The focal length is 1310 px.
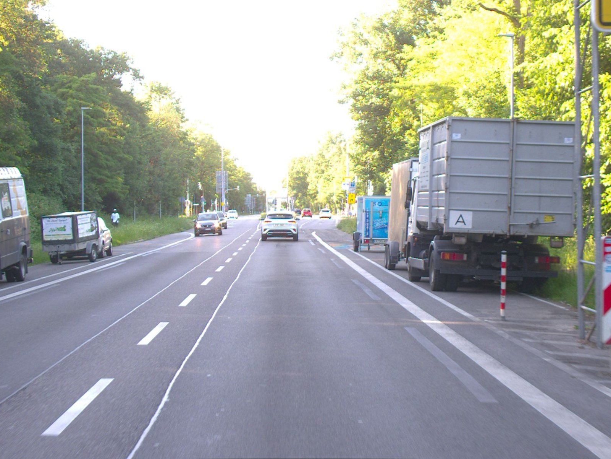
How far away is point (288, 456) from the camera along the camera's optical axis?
8088 mm

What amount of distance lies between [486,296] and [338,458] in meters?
15.7

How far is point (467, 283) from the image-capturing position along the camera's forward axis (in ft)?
80.9

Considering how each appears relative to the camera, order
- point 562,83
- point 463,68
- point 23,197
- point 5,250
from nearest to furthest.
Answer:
point 5,250 → point 23,197 → point 562,83 → point 463,68

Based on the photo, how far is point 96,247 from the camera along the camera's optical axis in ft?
140

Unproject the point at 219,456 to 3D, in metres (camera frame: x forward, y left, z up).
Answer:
(8.13, 0.53, -1.39)

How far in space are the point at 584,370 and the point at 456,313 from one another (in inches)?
274

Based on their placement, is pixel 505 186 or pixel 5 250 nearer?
pixel 505 186

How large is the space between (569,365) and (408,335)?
3306 mm

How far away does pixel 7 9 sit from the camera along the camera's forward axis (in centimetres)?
5583

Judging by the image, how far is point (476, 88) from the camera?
66.4m

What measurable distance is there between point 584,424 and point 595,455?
1.27 metres

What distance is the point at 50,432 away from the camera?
8926 mm

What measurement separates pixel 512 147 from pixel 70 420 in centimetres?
1508

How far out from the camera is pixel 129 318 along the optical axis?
60.3 feet

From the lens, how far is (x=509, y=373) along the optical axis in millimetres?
12400

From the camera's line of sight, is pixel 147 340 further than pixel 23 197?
No

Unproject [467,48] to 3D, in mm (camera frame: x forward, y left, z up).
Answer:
(76251, -9446, 10445)

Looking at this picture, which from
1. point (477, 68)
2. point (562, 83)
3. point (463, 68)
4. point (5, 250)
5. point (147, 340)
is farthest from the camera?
point (463, 68)

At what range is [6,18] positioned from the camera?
5558 cm

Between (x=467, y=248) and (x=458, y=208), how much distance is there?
172cm

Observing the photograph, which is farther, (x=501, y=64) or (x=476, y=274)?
(x=501, y=64)

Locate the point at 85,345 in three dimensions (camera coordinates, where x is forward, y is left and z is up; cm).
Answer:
(1489, 251, -131)
